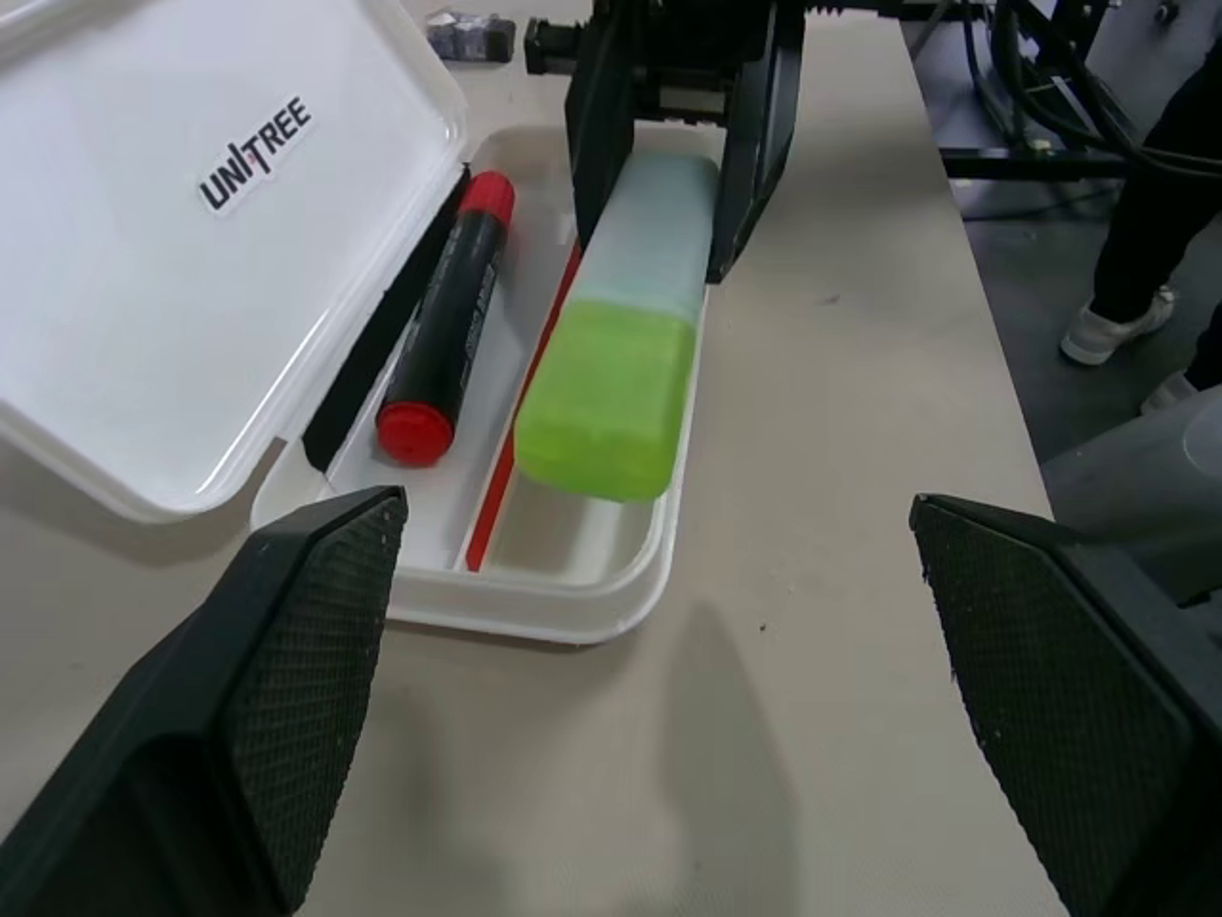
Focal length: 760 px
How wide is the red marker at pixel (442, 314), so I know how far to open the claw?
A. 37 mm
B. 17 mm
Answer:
B. 17 mm
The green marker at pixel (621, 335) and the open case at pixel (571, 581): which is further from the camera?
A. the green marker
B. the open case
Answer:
B. the open case
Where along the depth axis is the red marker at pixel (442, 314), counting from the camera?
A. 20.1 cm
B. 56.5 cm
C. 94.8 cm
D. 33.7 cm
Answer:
A. 20.1 cm
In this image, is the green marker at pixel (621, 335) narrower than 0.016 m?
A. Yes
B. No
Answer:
B. No
